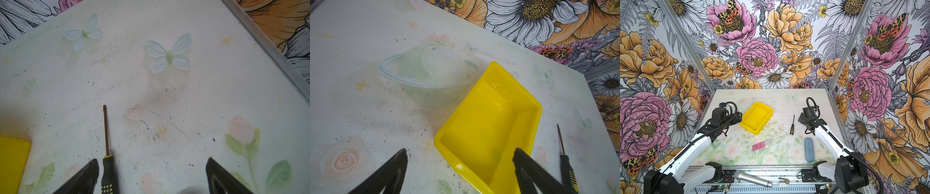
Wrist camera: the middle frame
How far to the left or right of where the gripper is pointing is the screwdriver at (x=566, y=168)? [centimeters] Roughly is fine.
31 centimeters right

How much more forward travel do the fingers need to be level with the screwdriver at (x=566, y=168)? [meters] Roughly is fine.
0.13 meters

